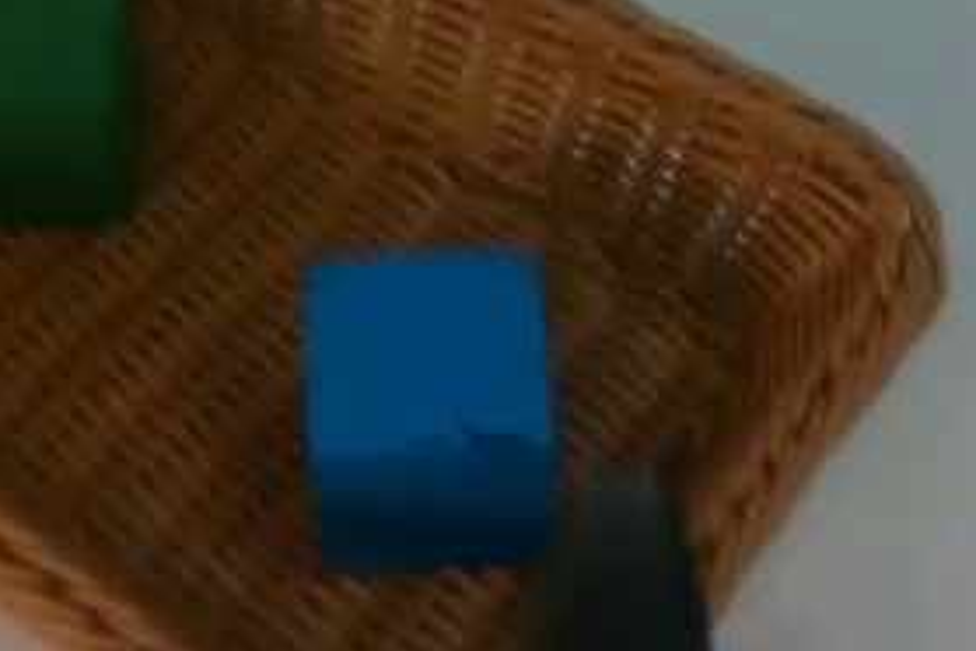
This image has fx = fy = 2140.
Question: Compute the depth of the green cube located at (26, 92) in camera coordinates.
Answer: 48.4cm

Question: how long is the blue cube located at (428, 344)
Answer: 6.8cm

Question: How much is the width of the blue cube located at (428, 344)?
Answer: 4.8cm

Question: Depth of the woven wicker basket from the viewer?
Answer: 48.9cm

